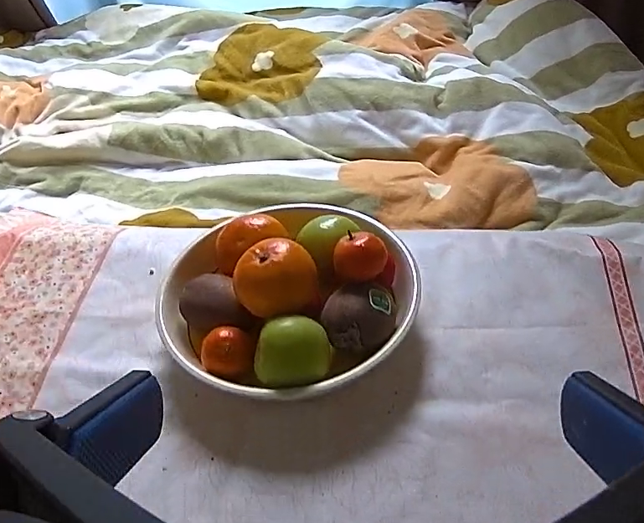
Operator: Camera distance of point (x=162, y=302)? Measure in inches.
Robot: I'd estimate 18.5 inches.
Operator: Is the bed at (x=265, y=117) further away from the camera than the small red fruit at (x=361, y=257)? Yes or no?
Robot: yes
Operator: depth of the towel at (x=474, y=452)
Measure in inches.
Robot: Around 15.4 inches.
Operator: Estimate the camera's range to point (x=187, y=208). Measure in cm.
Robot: Point (x=187, y=208) sits about 91.8 centimeters away.
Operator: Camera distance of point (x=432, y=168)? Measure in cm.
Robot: Somewhere near 93.2 centimeters.
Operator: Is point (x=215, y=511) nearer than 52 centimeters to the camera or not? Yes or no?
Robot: yes
